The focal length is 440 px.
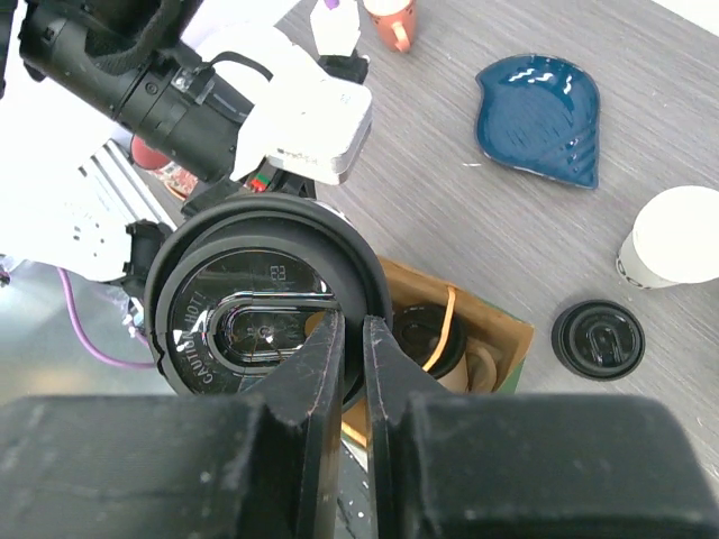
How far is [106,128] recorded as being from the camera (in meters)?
0.756

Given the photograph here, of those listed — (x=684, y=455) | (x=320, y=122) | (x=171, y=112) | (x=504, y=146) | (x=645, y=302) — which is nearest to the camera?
(x=684, y=455)

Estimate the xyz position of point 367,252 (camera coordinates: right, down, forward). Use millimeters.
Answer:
(2, -6, 150)

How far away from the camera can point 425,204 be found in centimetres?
60.0

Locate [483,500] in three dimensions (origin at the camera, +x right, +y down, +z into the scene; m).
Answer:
(0.008, 0.015, 0.029)

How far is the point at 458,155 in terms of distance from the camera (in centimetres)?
60.4

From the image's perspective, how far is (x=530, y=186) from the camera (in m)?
0.570

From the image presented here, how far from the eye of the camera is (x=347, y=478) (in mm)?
539

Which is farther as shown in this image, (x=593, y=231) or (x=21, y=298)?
(x=21, y=298)

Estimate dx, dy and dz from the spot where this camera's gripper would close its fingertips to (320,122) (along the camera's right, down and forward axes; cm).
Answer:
(-1.4, -8.0, 3.8)

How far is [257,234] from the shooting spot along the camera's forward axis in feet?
0.454

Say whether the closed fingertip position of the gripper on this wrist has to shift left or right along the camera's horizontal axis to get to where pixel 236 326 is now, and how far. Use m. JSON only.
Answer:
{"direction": "left", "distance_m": 0.040}

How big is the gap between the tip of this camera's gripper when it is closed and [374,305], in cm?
1.0

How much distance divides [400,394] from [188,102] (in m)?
0.212

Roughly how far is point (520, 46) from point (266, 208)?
2.012ft

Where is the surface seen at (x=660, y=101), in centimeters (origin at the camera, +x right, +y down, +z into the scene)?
(38.0, -21.3, 55.4)

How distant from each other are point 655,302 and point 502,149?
25.8 cm

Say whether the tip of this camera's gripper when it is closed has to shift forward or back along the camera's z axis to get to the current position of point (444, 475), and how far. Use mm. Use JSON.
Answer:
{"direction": "back", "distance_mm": 117}

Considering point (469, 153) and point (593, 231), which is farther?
point (469, 153)

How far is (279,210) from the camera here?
14.7 centimetres

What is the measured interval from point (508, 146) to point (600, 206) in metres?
0.137

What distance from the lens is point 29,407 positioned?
0.108ft

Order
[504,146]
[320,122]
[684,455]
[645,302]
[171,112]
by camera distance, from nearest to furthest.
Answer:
[684,455]
[320,122]
[171,112]
[645,302]
[504,146]

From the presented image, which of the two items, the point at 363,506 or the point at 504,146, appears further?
the point at 504,146

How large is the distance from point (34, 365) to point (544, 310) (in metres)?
0.778

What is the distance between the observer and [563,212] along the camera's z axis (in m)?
0.552

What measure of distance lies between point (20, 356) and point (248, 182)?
0.726 metres
